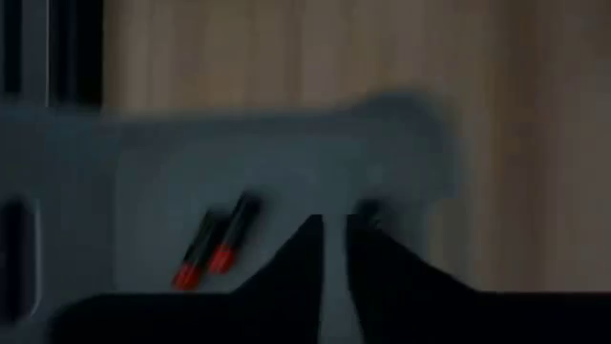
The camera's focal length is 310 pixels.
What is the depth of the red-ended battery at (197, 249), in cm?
18.1
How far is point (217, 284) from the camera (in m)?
0.187
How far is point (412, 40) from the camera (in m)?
0.171
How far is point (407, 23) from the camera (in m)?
0.171
